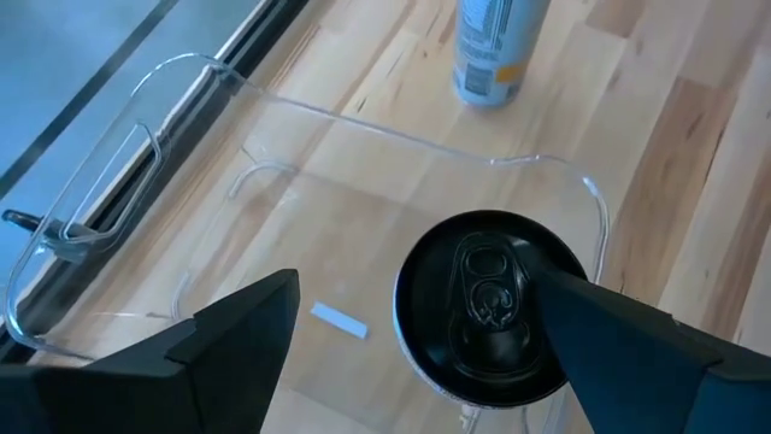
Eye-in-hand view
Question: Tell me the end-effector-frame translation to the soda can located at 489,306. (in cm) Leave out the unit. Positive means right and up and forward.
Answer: [1.8, -0.3, -0.4]

